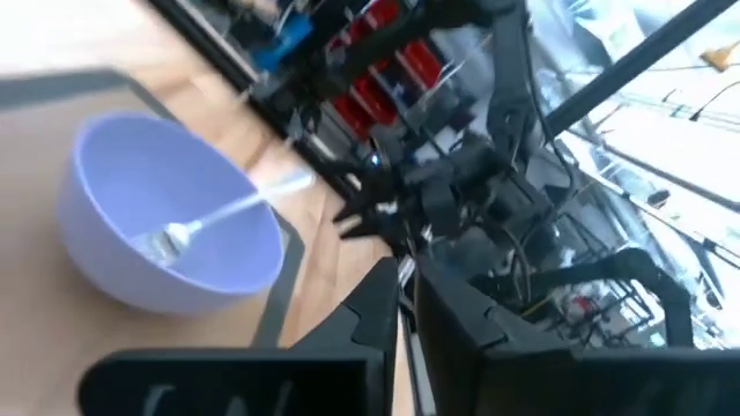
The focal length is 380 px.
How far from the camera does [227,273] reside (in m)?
0.290

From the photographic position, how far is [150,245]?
0.870 feet

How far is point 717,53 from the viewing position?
9.917 feet

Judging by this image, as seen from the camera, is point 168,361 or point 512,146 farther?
point 512,146

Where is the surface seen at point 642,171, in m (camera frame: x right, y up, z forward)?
(2.522, 0.374, 3.476)

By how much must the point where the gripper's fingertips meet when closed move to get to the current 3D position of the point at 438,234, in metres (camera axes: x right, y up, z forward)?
(0.060, -0.005, 0.291)

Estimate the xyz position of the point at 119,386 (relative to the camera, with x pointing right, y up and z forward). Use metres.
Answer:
(-0.023, -0.016, 0.034)

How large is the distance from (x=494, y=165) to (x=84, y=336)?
1.299 feet

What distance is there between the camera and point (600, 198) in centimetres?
357.5

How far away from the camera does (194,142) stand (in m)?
0.301

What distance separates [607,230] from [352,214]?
3.813 meters

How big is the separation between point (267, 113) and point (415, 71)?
3181mm

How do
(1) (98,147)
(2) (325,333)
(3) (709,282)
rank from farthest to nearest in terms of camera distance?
(3) (709,282), (1) (98,147), (2) (325,333)

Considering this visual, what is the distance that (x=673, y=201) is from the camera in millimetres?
3319

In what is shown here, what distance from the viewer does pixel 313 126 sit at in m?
0.741

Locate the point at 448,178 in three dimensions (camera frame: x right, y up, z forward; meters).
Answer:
(0.085, 0.037, 0.426)

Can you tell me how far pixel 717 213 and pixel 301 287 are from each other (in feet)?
13.282

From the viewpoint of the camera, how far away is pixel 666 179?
336.8cm

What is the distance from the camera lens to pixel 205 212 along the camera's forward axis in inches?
12.37

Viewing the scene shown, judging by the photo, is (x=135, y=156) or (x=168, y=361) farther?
(x=135, y=156)

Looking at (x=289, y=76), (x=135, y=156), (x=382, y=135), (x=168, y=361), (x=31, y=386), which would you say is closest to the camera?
(x=168, y=361)

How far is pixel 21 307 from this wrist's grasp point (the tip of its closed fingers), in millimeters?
220

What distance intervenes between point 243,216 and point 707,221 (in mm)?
4131

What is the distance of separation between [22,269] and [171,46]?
458 millimetres

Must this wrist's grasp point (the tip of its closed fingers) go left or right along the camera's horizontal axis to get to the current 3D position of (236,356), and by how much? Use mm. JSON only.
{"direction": "left", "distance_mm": 23}

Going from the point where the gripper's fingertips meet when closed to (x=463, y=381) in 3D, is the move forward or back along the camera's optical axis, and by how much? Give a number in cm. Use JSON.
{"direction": "back", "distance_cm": 4.4}
